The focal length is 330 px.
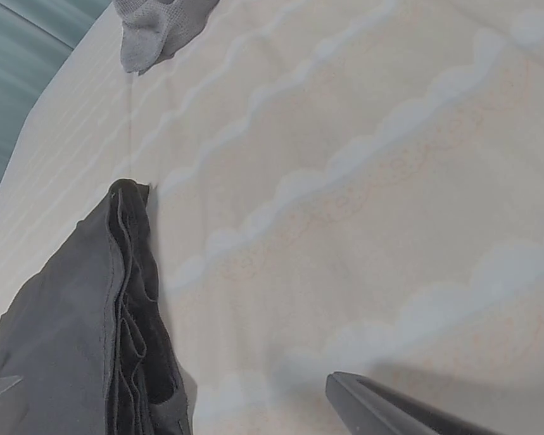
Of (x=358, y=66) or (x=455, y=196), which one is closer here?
(x=455, y=196)

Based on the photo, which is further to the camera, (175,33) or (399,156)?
(175,33)

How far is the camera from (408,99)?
14.9 cm

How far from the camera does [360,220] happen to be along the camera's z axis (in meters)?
0.141

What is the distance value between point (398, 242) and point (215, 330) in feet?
0.308

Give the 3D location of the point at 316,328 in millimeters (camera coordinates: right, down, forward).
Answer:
(19, 44, 132)

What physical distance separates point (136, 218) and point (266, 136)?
10.7 centimetres

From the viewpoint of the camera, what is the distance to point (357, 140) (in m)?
0.157

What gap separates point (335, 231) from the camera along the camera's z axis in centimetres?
14.5

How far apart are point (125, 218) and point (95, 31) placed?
1.069 metres

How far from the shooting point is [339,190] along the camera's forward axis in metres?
0.153

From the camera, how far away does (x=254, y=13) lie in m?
0.264

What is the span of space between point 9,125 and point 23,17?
77.2 cm

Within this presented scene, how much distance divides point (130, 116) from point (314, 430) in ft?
1.143

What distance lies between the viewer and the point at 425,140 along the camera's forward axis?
13.7 centimetres

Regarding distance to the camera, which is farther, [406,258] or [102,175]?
[102,175]

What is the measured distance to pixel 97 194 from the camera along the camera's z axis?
314mm

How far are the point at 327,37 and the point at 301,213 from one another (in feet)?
0.387

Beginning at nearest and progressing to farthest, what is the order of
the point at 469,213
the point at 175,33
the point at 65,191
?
the point at 469,213 < the point at 175,33 < the point at 65,191

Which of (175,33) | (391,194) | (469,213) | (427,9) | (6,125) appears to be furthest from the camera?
(6,125)

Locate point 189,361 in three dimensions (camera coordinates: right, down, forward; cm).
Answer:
(-4.0, 7.6, 15.9)

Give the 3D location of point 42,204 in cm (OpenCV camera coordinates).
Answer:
(-36.4, -2.2, 44.0)

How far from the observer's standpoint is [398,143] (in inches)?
5.67
